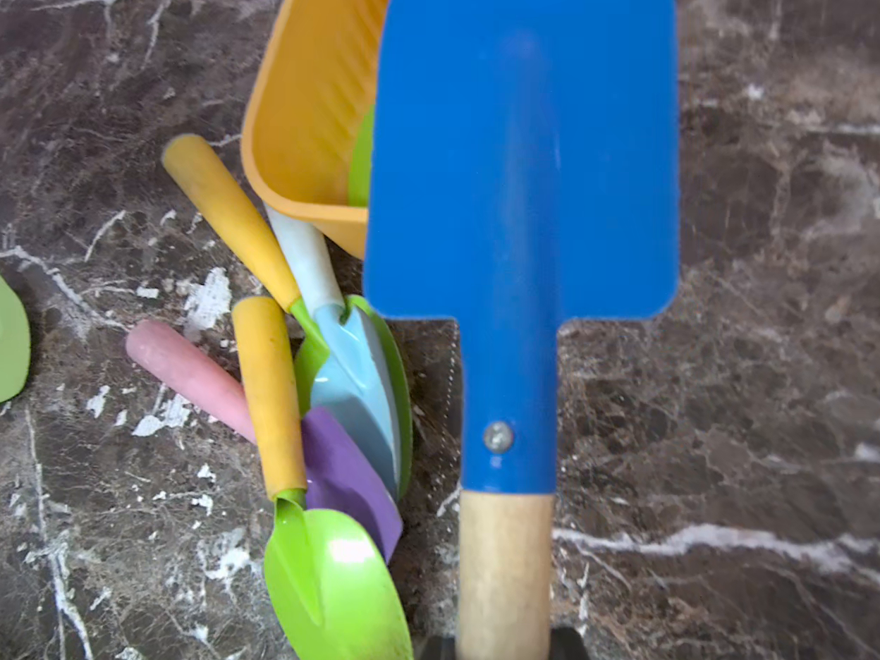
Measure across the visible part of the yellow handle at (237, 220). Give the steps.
Physical size ≈ 9.9 cm
Opposite edges: (172, 139), (299, 297)
Apparent size = sqrt((299 - 172)^2 + (297 - 139)^2) = 203 px
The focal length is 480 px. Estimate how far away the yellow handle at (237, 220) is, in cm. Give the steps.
Depth = focal length * physical size / apparent size = 480 * 9.9 / 203 = 23.4 cm
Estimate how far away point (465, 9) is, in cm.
9.8
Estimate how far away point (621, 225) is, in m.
0.089
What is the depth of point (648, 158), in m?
0.090
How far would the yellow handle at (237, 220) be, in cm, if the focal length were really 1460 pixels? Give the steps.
Depth = focal length * physical size / apparent size = 1460 * 9.9 / 203 = 71.2 cm
